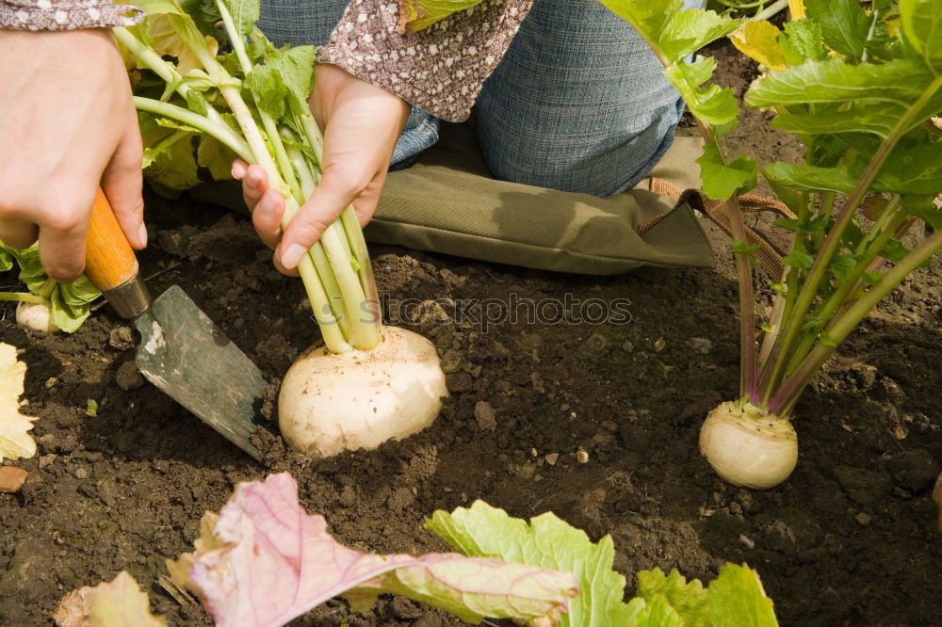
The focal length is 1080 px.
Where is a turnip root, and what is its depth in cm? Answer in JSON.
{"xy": [361, 394], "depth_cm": 73.9}
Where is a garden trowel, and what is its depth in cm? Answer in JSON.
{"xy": [175, 338], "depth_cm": 75.5}
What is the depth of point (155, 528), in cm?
70.8
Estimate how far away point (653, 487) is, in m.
0.711
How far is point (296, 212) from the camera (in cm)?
73.0
